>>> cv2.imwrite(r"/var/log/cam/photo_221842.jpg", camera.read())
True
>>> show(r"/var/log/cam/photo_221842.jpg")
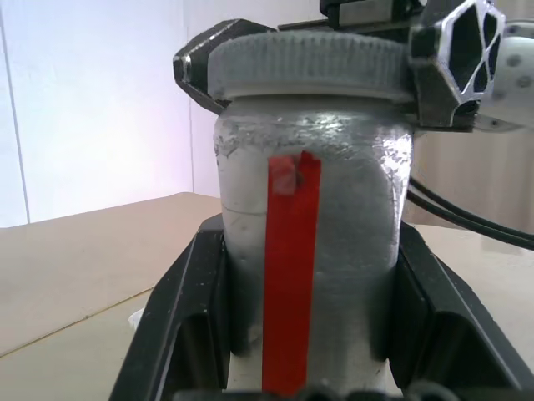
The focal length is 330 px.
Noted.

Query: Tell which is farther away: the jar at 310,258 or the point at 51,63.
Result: In this photo, of the jar at 310,258 and the point at 51,63, the more distant one is the point at 51,63.
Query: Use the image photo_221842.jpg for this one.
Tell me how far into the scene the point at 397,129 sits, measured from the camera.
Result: Measured from the camera, the point at 397,129 is 6.2 centimeters away.
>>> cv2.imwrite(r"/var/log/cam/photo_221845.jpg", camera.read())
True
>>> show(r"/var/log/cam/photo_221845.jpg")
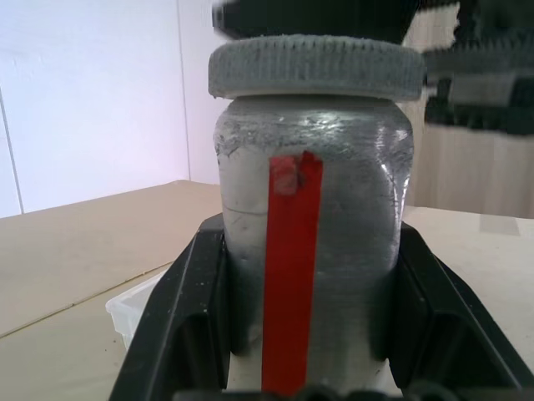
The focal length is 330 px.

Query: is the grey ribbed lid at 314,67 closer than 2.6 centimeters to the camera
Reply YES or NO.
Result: NO
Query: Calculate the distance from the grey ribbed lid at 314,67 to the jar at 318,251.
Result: The straight-line distance between the grey ribbed lid at 314,67 and the jar at 318,251 is 3.3 centimeters.
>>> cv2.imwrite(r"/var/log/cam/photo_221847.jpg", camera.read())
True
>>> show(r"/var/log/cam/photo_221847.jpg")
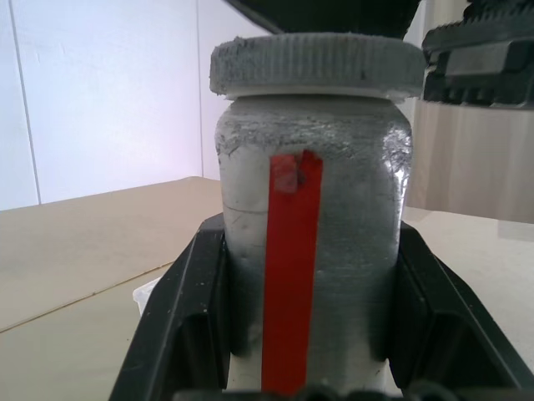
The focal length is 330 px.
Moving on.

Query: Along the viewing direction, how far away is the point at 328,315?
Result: Relative to the camera, the point at 328,315 sits at a depth of 6.6 centimeters.
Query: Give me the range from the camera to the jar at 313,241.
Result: Measured from the camera, the jar at 313,241 is 6.2 centimeters away.
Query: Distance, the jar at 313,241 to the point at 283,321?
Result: The distance separating the jar at 313,241 and the point at 283,321 is roughly 1.7 centimeters.
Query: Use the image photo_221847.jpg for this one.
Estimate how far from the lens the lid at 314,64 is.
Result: The lid at 314,64 is at a depth of 5.7 centimeters.
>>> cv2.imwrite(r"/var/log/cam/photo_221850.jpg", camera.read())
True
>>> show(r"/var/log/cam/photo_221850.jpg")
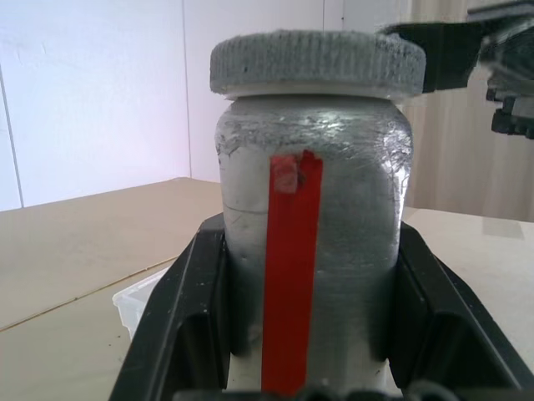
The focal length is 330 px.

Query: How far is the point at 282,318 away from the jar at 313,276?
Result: The direct distance between the point at 282,318 and the jar at 313,276 works out to 1.1 centimeters.
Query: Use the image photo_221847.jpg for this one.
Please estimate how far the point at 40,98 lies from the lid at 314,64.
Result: The point at 40,98 and the lid at 314,64 sit about 68.5 centimeters from each other.
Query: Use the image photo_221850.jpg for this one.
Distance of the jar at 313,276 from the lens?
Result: Relative to the camera, the jar at 313,276 sits at a depth of 6.3 centimeters.
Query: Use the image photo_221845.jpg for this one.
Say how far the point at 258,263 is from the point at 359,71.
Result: The direct distance between the point at 258,263 and the point at 359,71 works out to 4.1 centimeters.
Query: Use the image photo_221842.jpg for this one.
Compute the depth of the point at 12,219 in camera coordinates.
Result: Measured from the camera, the point at 12,219 is 56.4 centimeters away.
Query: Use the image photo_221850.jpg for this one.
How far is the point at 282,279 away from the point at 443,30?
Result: The straight-line distance between the point at 282,279 and the point at 443,30 is 6.9 centimeters.
